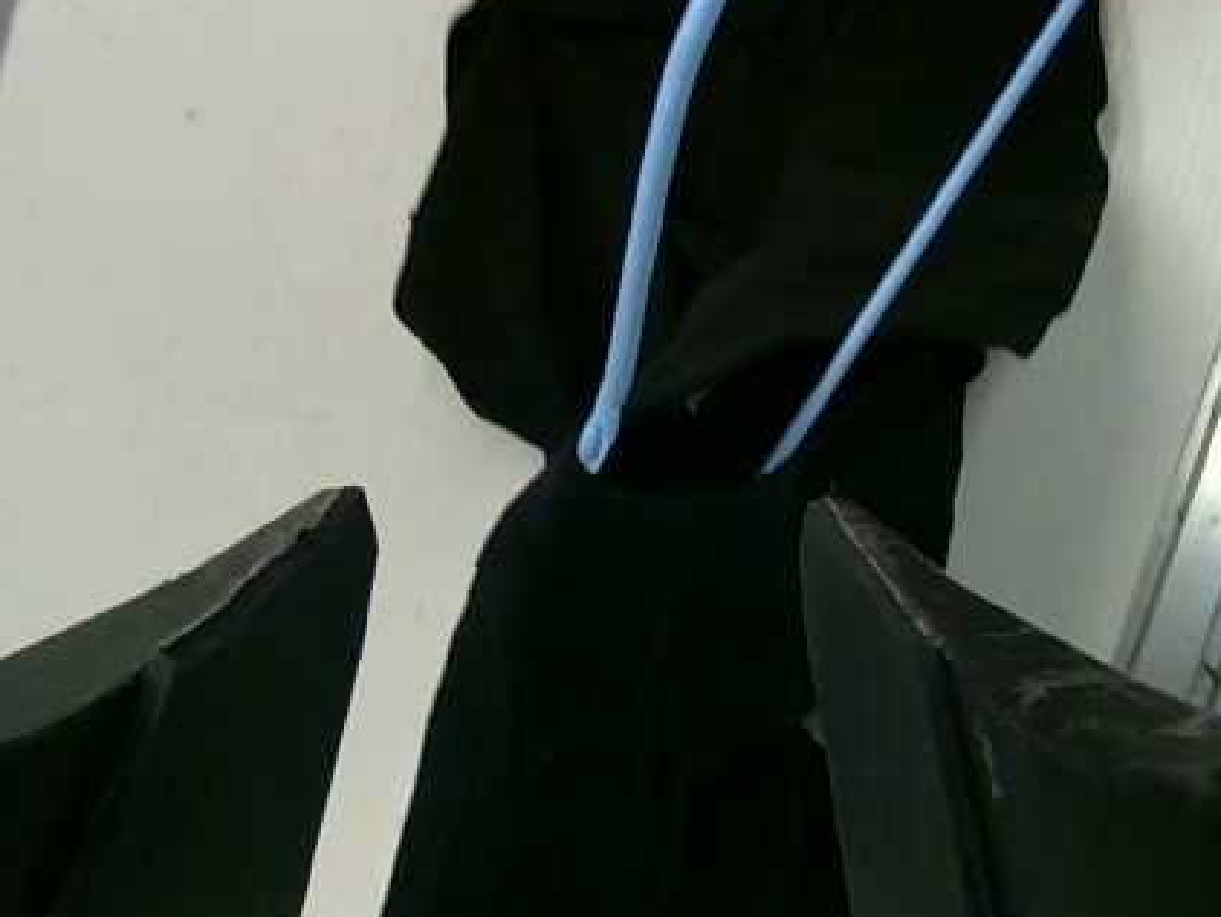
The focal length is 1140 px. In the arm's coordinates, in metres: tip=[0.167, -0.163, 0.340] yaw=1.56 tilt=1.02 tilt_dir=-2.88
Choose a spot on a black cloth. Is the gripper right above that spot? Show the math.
Black cloth: pixel (860, 85)
Where the gripper would land: (930, 494)
Error right in the image ≈ -0.026 m
Error up in the image ≈ 0.159 m
Image right, in the arm's axes = (cos(yaw), sin(yaw)) = (cos(1.56), sin(1.56)) = (0.011, 1.000)
Image up, in the arm's axes = (-sin(yaw), cos(yaw)) = (-1.000, 0.011)
Move = error right × image right + error up × image up = -0.026 × (0.011, 1.000) + 0.159 × (-1.000, 0.011) = (-0.159, -0.024) m
Goal = tip + move = (0.167, -0.163) + (-0.159, -0.024) = (0.008, -0.187) m
Distance to move = √((-0.159)² + (-0.024)²) = 0.161 m
Lined up (within 0.02 m)? 0.161 ≥ 0.02, so no
